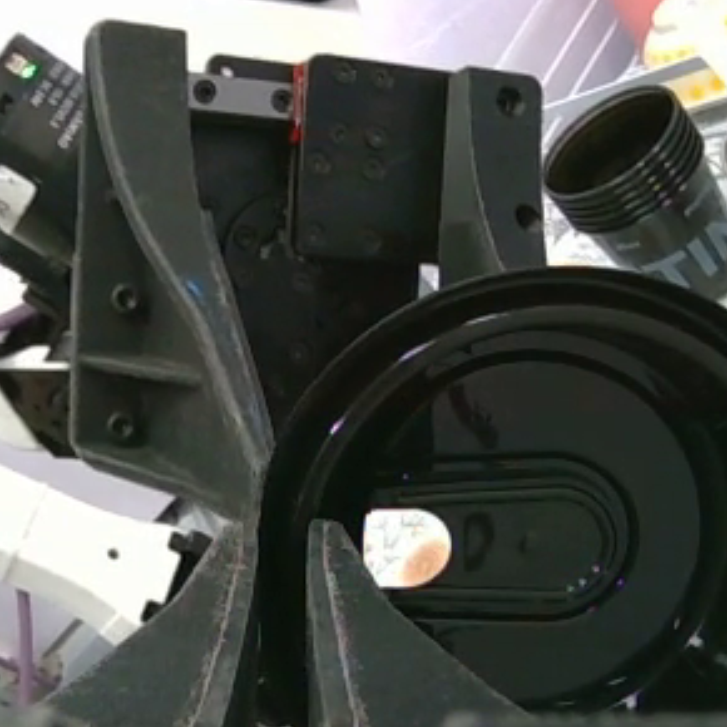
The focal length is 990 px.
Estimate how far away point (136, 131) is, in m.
0.21
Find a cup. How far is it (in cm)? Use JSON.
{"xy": [630, 179], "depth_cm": 54.7}
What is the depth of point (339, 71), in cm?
24.3
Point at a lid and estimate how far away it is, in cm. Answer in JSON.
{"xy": [630, 472], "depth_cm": 15.3}
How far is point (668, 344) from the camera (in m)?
0.14
